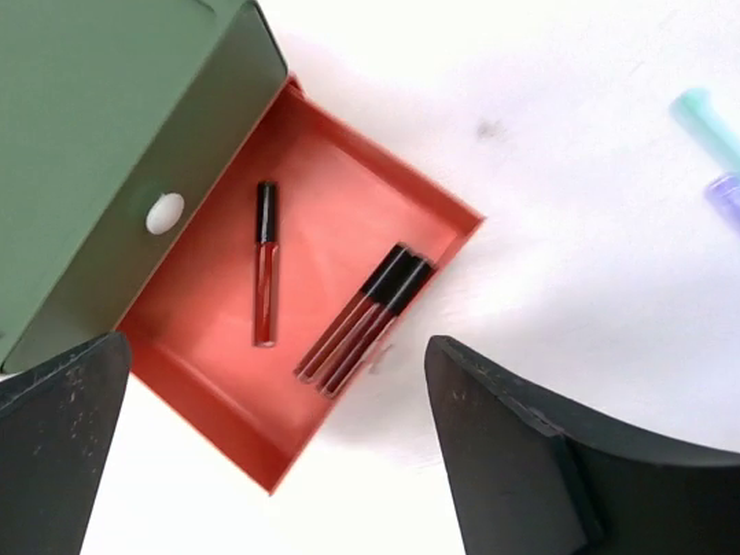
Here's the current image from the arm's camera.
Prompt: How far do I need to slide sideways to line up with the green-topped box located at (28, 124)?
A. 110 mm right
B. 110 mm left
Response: B.

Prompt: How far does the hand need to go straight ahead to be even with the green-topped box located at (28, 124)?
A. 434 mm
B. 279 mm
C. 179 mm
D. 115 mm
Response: D.

